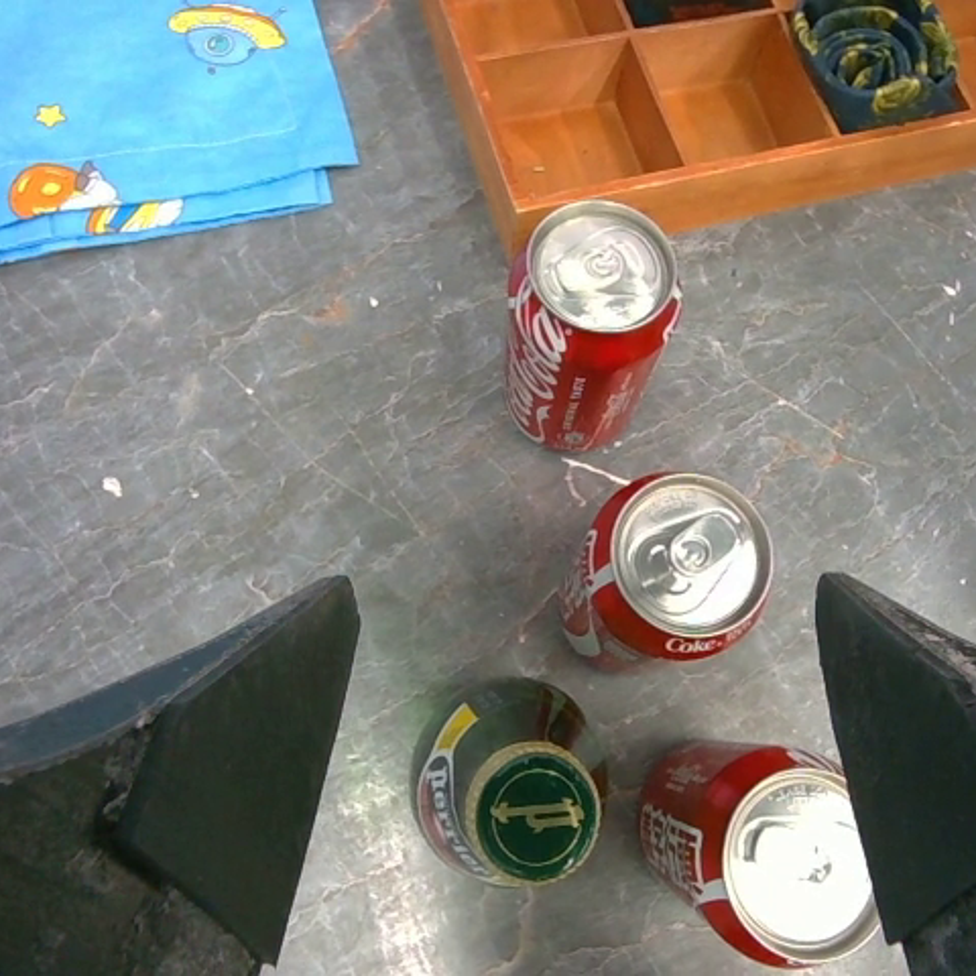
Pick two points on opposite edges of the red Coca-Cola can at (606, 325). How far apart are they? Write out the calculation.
Real span ≈ 5.9 cm
Endpoints: (512, 323), (674, 328)
Span in the image = √((674 − 512)² + (328 − 323)²) = 162 px
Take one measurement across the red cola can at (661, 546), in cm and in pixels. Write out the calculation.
Real span ≈ 6.1 cm
Endpoints: (650, 474), (678, 659)
Span in the image = √((678 − 650)² + (659 − 474)²) = 187 px
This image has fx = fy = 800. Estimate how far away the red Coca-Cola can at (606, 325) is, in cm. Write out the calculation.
Distance from the camera = focal length × real span ÷ span in the image = 800 × 5.9 ÷ 162 = 29.1 cm
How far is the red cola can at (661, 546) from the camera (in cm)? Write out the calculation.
Distance from the camera = focal length × real span ÷ span in the image = 800 × 6.1 ÷ 187 = 26.1 cm
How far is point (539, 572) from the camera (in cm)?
36.4
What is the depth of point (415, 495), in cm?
36.5
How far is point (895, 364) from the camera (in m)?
0.422
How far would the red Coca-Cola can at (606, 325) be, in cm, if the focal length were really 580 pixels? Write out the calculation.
Distance from the camera = focal length × real span ÷ span in the image = 580 × 5.9 ÷ 162 = 21.1 cm
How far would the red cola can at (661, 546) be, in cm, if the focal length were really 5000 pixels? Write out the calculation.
Distance from the camera = focal length × real span ÷ span in the image = 5000 × 6.1 ÷ 187 = 163.1 cm
